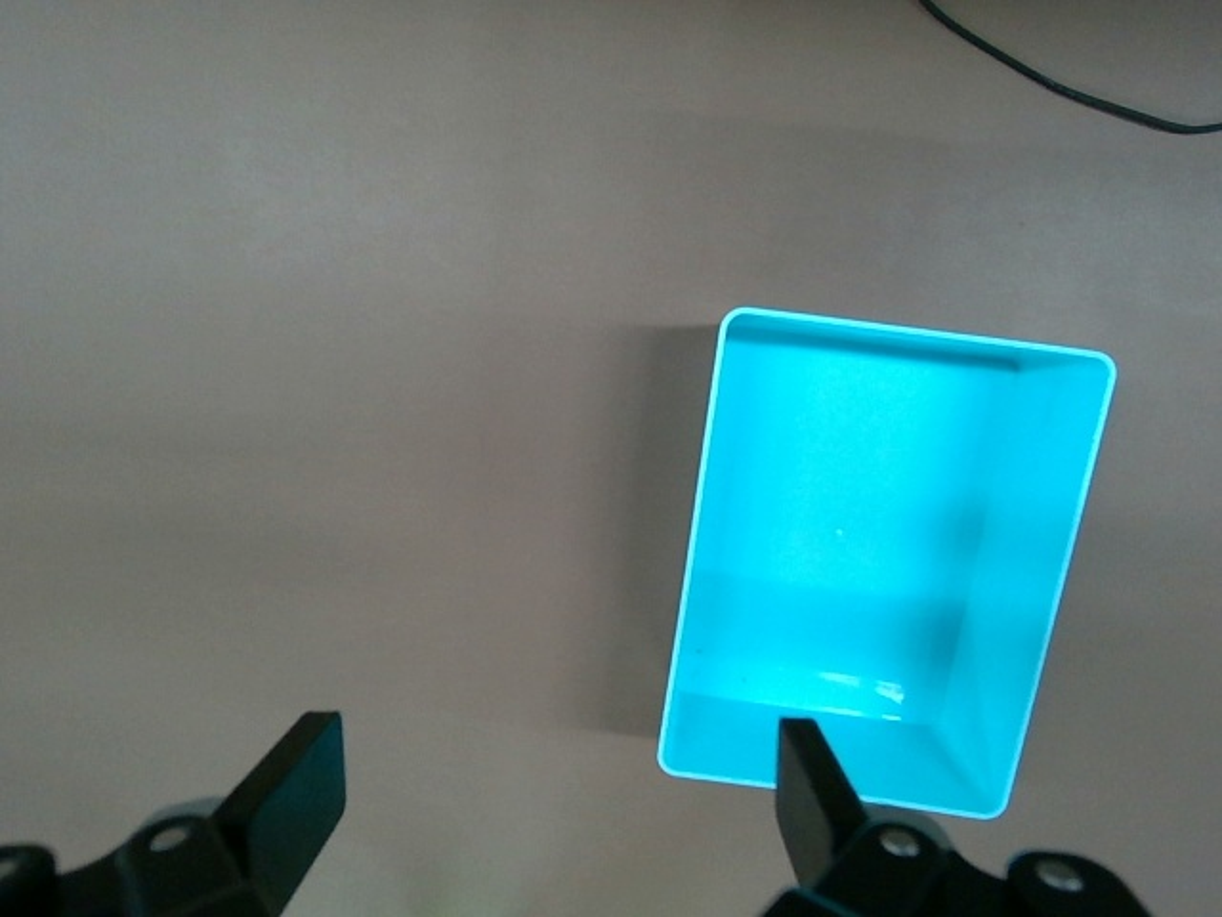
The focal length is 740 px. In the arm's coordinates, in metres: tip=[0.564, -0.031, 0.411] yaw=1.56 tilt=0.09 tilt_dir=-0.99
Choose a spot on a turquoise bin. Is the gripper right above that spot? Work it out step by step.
Turquoise bin: pixel (892, 486)
Spot straight below the gripper: (634, 454)
Error right in the picture ≈ 0.187 m
Error up in the picture ≈ -0.024 m
Picture right, in the arm's axes = (cos(yaw), sin(yaw)) = (cos(1.56), sin(1.56)) = (0.011, 1.000)
Picture up, in the arm's axes = (-sin(yaw), cos(yaw)) = (-1.000, 0.011)
Move = error right × picture right + error up × picture up = 0.187 × (0.011, 1.000) + (-0.024) × (-1.000, 0.011) = (0.026, 0.187) m
Goal = tip + move = (0.564, -0.031) + (0.026, 0.187) = (0.590, 0.156) m
Distance to move = √(0.026² + 0.187²) = 0.189 m
Lined up (within 0.02 m)? 0.189 ≥ 0.02, so no
